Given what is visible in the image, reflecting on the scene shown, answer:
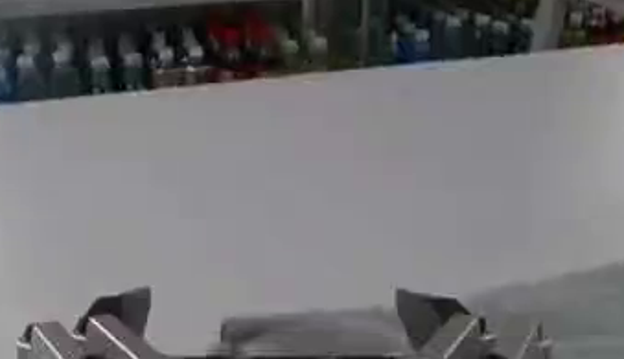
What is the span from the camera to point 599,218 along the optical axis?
0.415 meters

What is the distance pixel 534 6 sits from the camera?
5.513ft

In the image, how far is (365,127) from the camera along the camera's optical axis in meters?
0.513

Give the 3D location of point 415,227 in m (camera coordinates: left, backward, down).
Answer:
(-0.063, -0.392, 0.029)

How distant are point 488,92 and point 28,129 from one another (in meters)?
0.418

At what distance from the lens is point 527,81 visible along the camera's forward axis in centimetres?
61.9

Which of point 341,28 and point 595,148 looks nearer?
point 595,148

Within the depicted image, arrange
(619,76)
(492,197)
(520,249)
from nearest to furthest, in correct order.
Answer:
(520,249)
(492,197)
(619,76)

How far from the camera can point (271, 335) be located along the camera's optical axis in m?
0.297

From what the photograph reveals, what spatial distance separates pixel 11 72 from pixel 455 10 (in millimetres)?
1083

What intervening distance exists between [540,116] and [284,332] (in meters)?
0.350

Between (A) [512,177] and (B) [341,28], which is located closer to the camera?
(A) [512,177]

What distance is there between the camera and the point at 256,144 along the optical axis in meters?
0.480

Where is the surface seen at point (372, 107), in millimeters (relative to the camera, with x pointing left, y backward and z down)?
(-52, -551, -64)

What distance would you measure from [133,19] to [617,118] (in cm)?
119.8

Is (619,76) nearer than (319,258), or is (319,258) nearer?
(319,258)

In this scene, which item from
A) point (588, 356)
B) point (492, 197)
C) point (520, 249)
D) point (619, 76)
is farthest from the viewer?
point (619, 76)

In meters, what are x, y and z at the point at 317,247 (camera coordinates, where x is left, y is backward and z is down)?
(-0.002, -0.368, 0.040)

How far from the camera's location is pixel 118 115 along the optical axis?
0.514 meters

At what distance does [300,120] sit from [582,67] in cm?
32.8

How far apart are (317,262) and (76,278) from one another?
0.137 m

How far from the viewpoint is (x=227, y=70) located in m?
1.360

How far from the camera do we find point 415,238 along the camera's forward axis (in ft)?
1.252
